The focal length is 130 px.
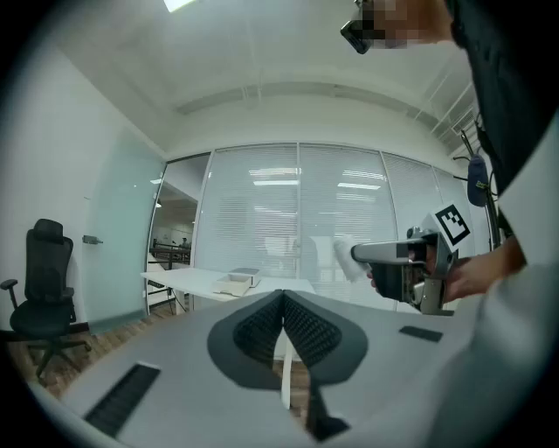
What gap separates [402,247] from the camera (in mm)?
133

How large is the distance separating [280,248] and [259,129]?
150.4cm

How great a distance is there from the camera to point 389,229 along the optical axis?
113.5 centimetres

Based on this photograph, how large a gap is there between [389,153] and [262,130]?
5.461 ft

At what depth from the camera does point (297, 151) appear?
1.38 m

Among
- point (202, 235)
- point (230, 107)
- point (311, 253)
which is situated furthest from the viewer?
point (230, 107)

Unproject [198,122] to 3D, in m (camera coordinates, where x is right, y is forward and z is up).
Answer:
(-1.346, 1.644, 1.655)

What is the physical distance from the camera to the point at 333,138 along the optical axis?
1.37m

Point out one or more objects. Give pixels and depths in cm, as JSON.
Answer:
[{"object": "white cylinder", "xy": [342, 257], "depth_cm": 19.8}]

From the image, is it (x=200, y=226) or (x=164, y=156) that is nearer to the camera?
(x=200, y=226)

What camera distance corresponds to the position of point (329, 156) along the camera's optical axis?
1.35 m

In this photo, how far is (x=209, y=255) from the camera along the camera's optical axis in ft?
4.05

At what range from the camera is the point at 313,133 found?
1402 millimetres

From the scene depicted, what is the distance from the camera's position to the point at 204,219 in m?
1.32

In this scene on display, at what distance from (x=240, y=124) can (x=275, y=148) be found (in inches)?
27.27

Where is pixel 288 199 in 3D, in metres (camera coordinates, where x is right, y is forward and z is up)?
(0.078, 1.283, 0.235)

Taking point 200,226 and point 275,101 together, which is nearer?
point 200,226

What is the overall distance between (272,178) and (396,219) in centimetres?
139.7
